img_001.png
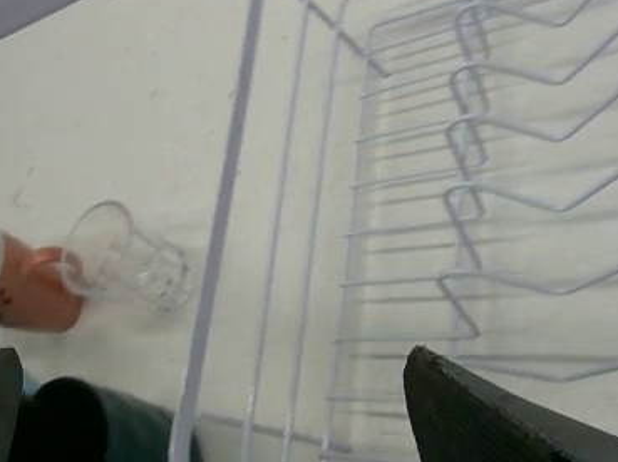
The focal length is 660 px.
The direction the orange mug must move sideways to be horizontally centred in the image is right.
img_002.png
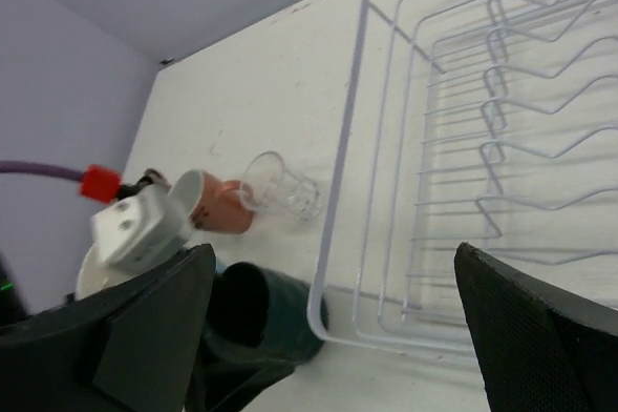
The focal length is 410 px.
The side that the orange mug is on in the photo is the left.
